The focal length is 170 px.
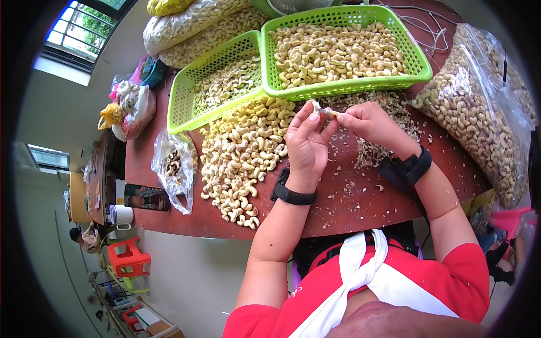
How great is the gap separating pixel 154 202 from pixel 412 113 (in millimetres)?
734

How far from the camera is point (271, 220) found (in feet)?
0.987

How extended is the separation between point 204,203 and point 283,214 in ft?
0.840

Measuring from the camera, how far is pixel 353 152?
12.71 inches

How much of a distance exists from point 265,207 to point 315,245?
165 mm

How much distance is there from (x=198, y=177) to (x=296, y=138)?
0.328 meters

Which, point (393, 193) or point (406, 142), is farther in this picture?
point (393, 193)

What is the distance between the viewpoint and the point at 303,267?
1.341ft

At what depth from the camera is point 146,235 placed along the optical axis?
4.165 ft

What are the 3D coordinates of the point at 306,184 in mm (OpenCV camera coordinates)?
(45, 23, 277)

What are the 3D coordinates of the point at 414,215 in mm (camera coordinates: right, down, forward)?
(278, 93, 266)

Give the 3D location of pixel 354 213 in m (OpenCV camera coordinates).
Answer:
(0.149, 0.086, 0.309)

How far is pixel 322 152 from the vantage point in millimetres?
279

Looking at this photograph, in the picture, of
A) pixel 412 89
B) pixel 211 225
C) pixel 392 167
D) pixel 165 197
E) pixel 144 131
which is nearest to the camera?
pixel 392 167

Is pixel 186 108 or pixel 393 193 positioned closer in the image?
pixel 393 193

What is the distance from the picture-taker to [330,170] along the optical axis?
33.5cm

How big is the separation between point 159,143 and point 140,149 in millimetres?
372

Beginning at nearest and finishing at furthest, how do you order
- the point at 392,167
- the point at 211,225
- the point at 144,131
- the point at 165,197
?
the point at 392,167 → the point at 211,225 → the point at 165,197 → the point at 144,131

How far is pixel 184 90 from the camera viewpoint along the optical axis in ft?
1.543

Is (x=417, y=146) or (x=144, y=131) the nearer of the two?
(x=417, y=146)

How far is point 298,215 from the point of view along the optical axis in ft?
0.955

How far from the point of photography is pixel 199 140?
0.465m

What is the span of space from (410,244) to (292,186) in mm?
359
